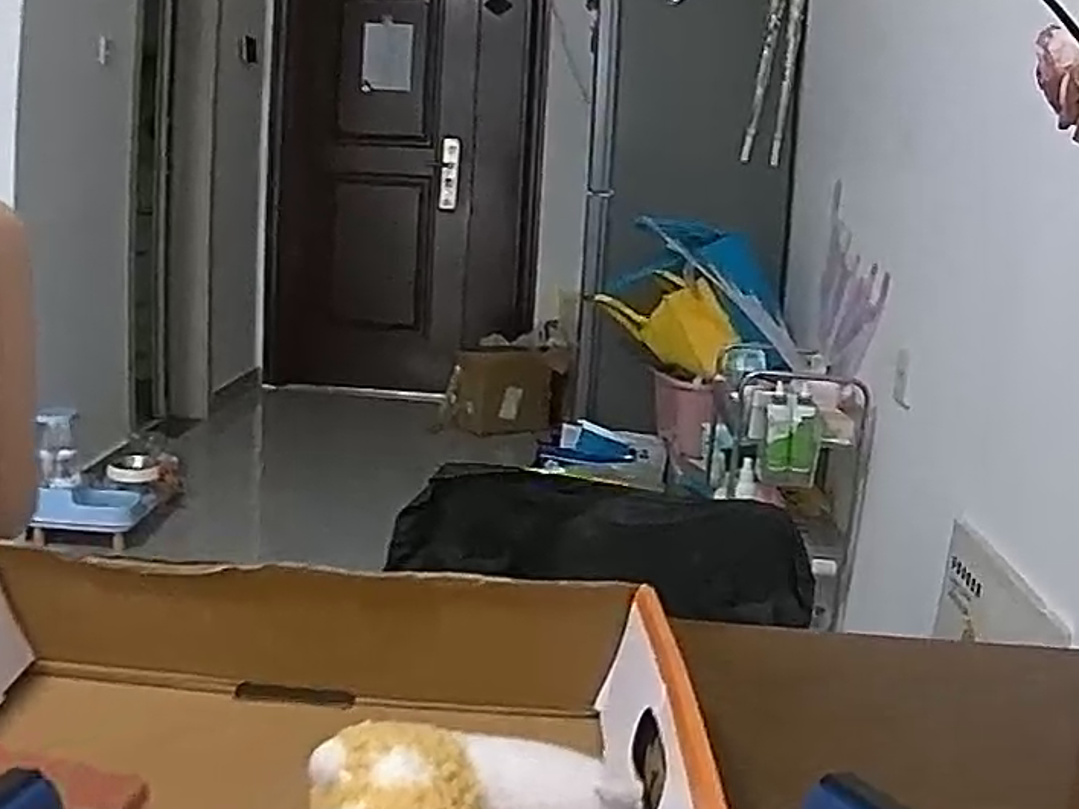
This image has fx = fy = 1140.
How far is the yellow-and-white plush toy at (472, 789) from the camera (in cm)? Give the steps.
Physical size ≈ 11.7 cm
Edges: (309, 775), (640, 804)
Size in the image = √((640 - 309)² + (804 - 775)²) = 332 px
Depth = focal length · physical size / size in the image = 1140 · 11.7 / 332 = 40.2 cm
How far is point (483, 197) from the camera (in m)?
4.682
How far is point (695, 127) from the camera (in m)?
2.858
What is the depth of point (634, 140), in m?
2.887
